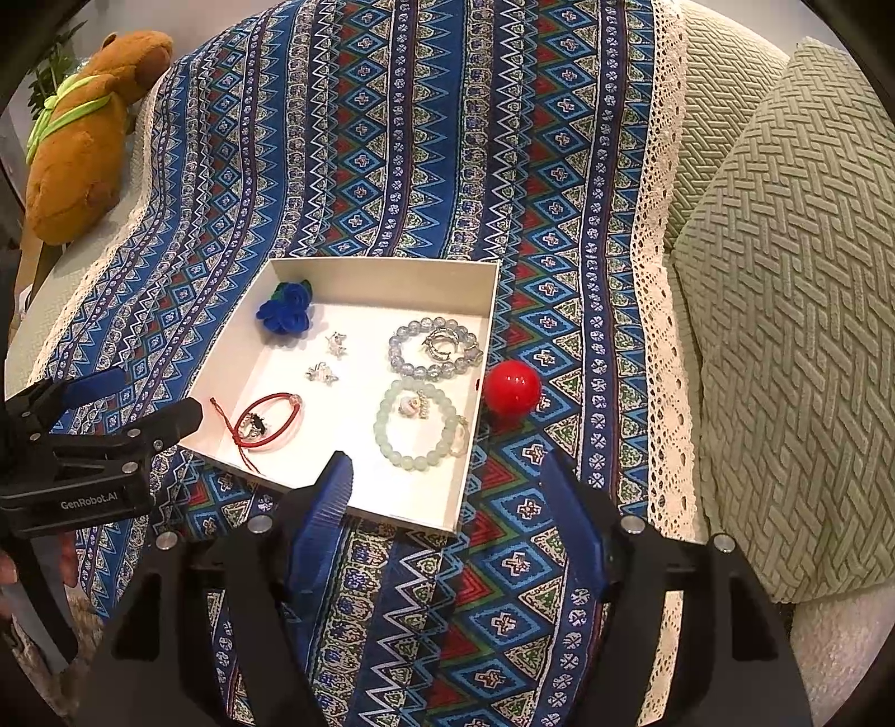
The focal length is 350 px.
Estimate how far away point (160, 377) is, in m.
0.269
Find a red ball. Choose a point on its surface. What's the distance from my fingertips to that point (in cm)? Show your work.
Where the fingertips would meet: pixel (446, 467), depth ≈ 12.9 cm
Red ball: pixel (510, 390), depth ≈ 18.6 cm
Forward = object depth - fingertip depth = 18.6 - 12.9 = 5.7 cm
Right of the fingertips ≈ 3.6 cm
Down from the fingertips ≈ -2.7 cm
Distance = √(forward² + right² + down²) = √(5.7² + 3.6² + (-2.7)²) = 7.3 cm
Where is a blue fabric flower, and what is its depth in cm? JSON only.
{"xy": [284, 314], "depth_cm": 25.2}
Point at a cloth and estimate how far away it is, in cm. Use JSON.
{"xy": [470, 130], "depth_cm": 27.6}
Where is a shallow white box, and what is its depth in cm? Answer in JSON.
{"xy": [362, 296], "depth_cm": 27.9}
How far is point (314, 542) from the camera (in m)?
0.075
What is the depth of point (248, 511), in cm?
19.7
